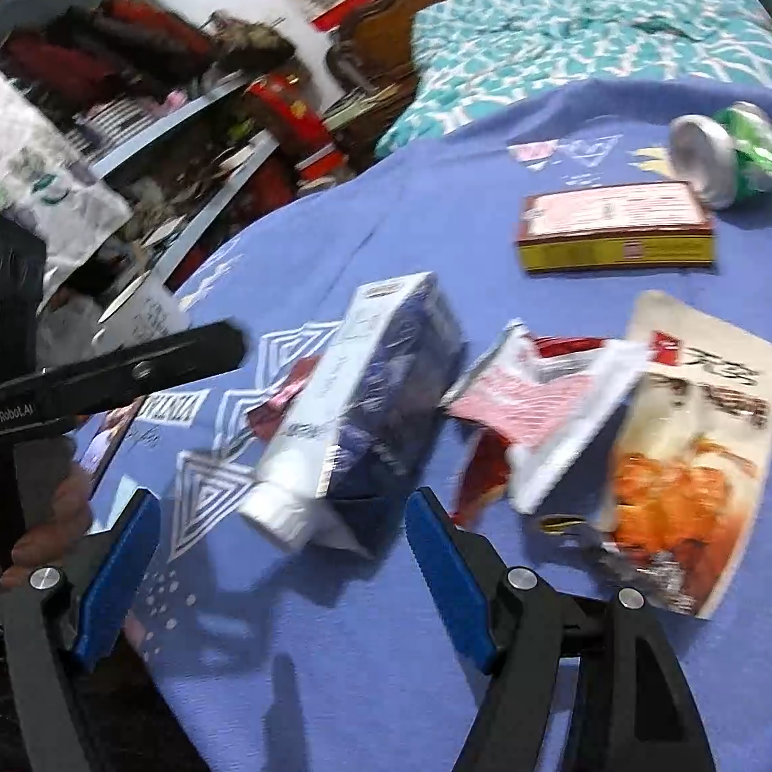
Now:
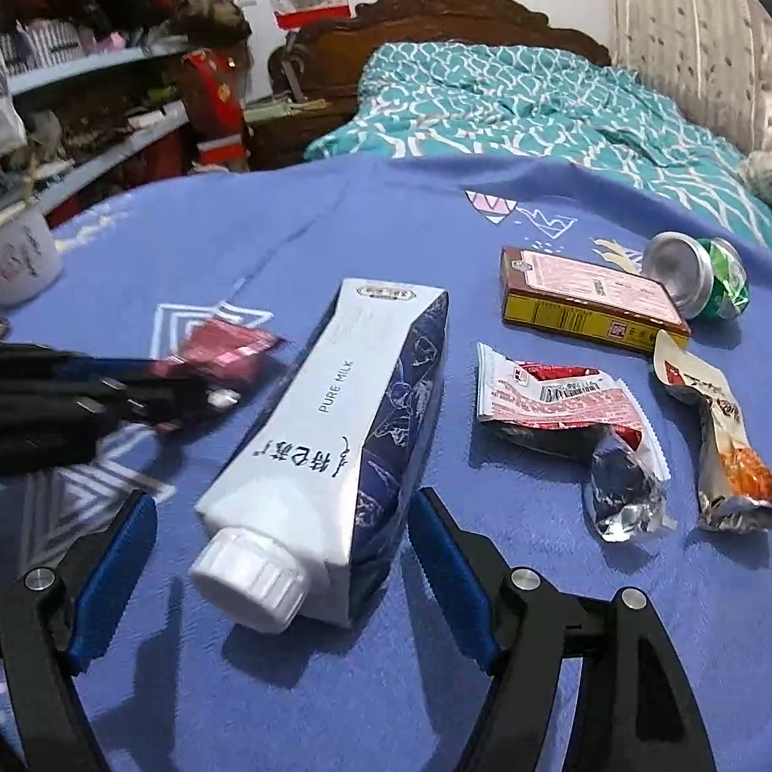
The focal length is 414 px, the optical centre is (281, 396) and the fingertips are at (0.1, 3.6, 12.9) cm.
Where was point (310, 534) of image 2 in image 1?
[306, 481]
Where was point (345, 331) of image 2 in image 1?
[345, 332]
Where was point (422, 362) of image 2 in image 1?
[400, 342]
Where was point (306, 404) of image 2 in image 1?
[312, 394]
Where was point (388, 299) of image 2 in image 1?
[383, 296]
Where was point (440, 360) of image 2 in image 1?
[431, 335]
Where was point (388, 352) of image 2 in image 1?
[370, 341]
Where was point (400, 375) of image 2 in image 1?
[378, 357]
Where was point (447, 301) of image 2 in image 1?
[432, 281]
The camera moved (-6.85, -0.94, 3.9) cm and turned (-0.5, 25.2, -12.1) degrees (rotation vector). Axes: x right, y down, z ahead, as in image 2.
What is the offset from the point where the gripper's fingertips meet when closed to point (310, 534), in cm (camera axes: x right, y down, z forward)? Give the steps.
Same point in image 1: (306, 481)
Lens distortion: small
With the camera's turn undone = (306, 481) rotated by (0.5, -25.2, 12.1) degrees = (97, 467)
Parallax in x = 97 - 310 = -213 px
Pixels from centre = 97 - 281 = -184 px
Depth = (focal length * move right - pixels from centre * move ahead) / parallax = (414 * (-6.85) - (-184) * 3.9) / (-213) = (-2835.9 - (-717.6)) / (-213) = -2118.3 / (-213) = 9.9 cm
Right of the camera = (x - centre x) * depth / focal length = (310 - 281) * 9.9 / 414 = 0.7 cm
Down from the camera = (y - centre y) * depth / focal length = (534 - 396) * 9.9 / 414 = 3.3 cm
From the fingertips = (right, down, depth) - fingertips = (0.7, 3.3, 9.9) - (0.1, 3.6, 12.9) = (0.6, -0.3, -3.0) cm
Would closing now pinch that exact spot? maybe
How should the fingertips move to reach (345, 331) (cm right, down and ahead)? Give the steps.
Same point in image 1: (345, 332)
Lens distortion: small
With the camera's turn undone = (345, 332) rotated by (0.5, -25.2, 12.1) degrees = (174, 322)
Parallax in x = 174 - 345 = -171 px
Pixels from centre = 174 - 281 = -107 px
Depth = (focal length * move right - pixels from centre * move ahead) / parallax = (414 * (-6.85) - (-107) * 3.9) / (-171) = (-2835.9 - (-417.3)) / (-171) = -2418.6 / (-171) = 14.1 cm
Right of the camera = (x - centre x) * depth / focal length = (345 - 281) * 14.1 / 414 = 2.2 cm
Down from the camera = (y - centre y) * depth / focal length = (331 - 396) * 14.1 / 414 = -2.2 cm
From the fingertips = (right, down, depth) - fingertips = (2.2, -2.2, 14.1) - (0.1, 3.6, 12.9) = (2.1, -5.8, 1.2) cm
Would closing now pinch that exact spot? no
